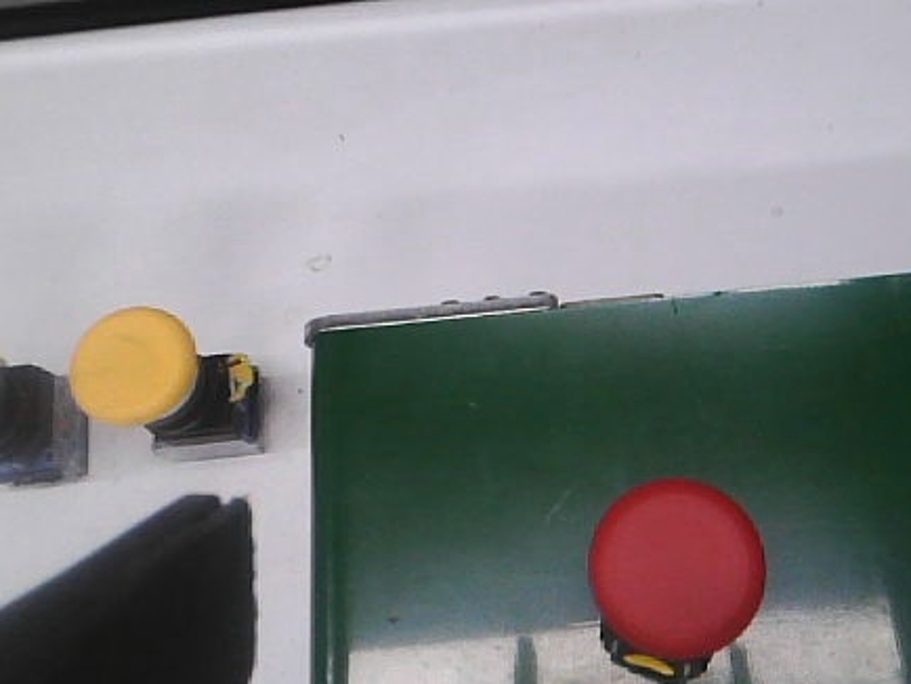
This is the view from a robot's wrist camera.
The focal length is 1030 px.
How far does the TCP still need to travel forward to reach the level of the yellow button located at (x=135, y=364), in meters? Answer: 0.19 m from the fingertips.
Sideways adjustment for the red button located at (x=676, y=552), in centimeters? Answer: From here, 2 cm to the right.
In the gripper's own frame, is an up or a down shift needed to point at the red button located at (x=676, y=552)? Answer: In the gripper frame, pointing straight at the red button located at (x=676, y=552) requires the gripper to move down.
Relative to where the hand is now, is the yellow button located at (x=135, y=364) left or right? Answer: Left, no doubt.
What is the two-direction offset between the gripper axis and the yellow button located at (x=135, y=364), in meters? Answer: Go 0.14 m to the left and 0.05 m down.
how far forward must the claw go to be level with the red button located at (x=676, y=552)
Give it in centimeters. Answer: Around 10 cm forward.
